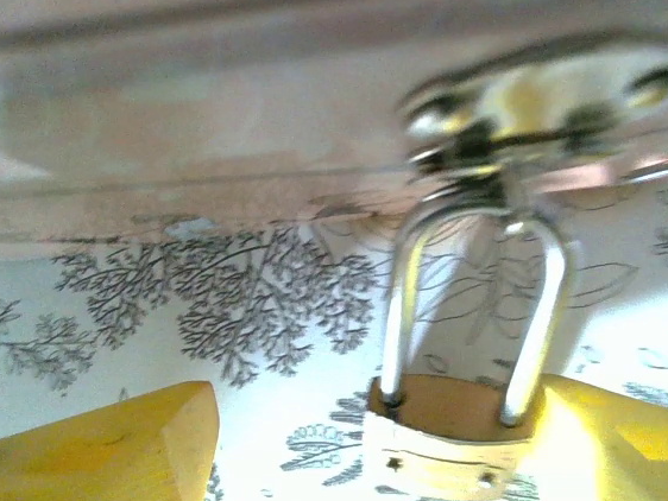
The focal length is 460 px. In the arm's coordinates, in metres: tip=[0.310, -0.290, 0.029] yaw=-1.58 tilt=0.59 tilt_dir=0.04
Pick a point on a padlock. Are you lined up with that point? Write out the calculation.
Padlock: at (451, 455)
Going straight down, the gripper lands at: (371, 396)
Offset right in the picture ≈ 0.015 m
Offset up in the picture ≈ -0.010 m
Picture right, in the arm's axes = (cos(yaw), sin(yaw)) = (cos(-1.58), sin(-1.58)) = (-0.009, -1.000)
Picture up, in the arm's axes = (-sin(yaw), cos(yaw)) = (1.000, -0.009)
Move = offset right × picture right + offset up × picture up = 0.015 × (-0.009, -1.000) + (-0.010) × (1.000, -0.009) = (-0.010, -0.015) m
New position = tip + move = (0.310, -0.290) + (-0.010, -0.015) = (0.300, -0.305) m
Distance to move = √((-0.010)² + (-0.015)²) = 0.018 m
Lined up (within 0.02 m)? 0.018 < 0.02, so yes
